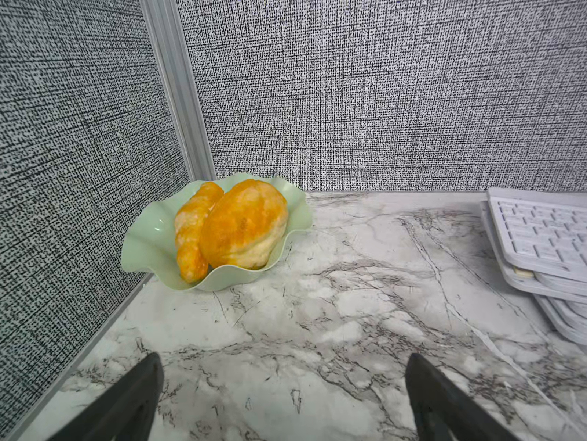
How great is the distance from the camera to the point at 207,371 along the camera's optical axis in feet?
0.662

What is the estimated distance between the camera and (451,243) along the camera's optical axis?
32.5cm

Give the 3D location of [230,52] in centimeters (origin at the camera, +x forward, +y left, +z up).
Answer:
(44.7, 11.6, 28.6)

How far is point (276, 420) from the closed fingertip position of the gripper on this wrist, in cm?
11.3

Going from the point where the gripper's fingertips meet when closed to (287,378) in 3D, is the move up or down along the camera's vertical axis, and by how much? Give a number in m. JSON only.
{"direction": "down", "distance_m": 0.067}

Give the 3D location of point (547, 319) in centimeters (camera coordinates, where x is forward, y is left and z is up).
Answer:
(23.6, -22.9, -8.4)

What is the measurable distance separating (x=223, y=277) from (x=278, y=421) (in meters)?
0.116

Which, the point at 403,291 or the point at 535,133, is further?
the point at 535,133

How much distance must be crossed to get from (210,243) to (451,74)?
1.424 feet

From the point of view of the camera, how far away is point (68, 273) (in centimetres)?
26.7

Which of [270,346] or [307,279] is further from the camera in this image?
[307,279]

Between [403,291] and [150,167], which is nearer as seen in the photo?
[403,291]

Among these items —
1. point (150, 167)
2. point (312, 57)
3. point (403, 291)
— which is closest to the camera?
point (403, 291)

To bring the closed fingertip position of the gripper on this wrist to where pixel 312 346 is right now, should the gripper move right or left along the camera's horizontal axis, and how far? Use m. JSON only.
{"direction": "right", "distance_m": 0.022}

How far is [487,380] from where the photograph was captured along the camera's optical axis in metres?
0.194

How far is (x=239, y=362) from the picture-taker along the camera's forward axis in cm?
20.8

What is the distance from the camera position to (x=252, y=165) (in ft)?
1.778

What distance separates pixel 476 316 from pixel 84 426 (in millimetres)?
289

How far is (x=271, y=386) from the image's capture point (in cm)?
19.3

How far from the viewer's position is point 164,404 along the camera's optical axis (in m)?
0.182

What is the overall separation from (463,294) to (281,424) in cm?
21.1

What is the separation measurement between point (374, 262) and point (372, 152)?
9.86 inches

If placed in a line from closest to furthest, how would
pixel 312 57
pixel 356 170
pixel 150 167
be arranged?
pixel 150 167 → pixel 312 57 → pixel 356 170

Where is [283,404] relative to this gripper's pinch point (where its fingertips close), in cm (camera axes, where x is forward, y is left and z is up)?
(8.7, 0.2, -7.6)

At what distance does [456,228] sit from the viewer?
1.149 ft

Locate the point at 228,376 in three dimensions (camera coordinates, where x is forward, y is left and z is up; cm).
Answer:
(19.9, 5.4, -12.0)
